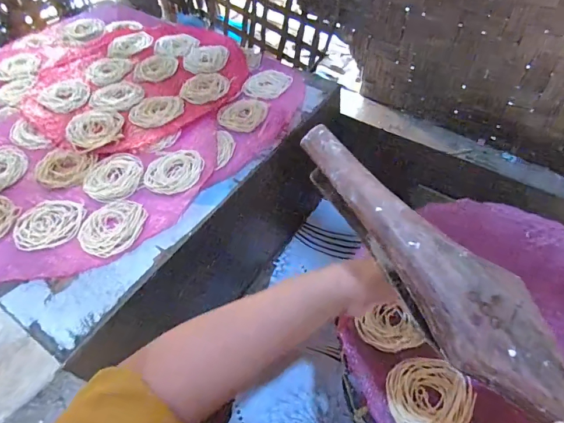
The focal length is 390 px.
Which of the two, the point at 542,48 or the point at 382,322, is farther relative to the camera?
the point at 542,48

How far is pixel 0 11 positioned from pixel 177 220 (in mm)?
787

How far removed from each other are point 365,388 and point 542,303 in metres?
0.228

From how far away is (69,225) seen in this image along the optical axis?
1.628 feet

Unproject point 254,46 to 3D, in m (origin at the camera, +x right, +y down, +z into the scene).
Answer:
(-0.058, -0.360, 0.837)

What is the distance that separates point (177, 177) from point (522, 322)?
42.3cm

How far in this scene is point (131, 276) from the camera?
44.8cm

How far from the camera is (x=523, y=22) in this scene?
529 millimetres

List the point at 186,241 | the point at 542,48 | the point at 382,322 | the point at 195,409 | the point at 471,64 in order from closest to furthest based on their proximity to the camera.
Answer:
the point at 195,409
the point at 382,322
the point at 186,241
the point at 542,48
the point at 471,64

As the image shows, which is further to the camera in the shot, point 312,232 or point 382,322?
point 312,232

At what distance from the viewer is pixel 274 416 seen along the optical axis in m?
0.567

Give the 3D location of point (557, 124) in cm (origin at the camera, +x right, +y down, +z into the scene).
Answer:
(46.2, -14.6, 61.1)

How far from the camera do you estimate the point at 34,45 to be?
0.753m

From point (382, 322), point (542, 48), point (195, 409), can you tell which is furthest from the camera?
point (542, 48)

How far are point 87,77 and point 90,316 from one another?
1.413 feet

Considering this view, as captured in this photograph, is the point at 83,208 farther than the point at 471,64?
No

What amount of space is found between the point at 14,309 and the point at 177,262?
0.166 m

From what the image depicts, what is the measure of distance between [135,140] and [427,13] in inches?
20.13

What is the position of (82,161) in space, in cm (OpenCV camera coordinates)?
(-27.5, -7.1, 56.1)

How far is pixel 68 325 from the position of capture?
42.0 cm

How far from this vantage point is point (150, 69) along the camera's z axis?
666mm

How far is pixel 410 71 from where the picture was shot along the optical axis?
72.6 cm

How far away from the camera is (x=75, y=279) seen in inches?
17.91
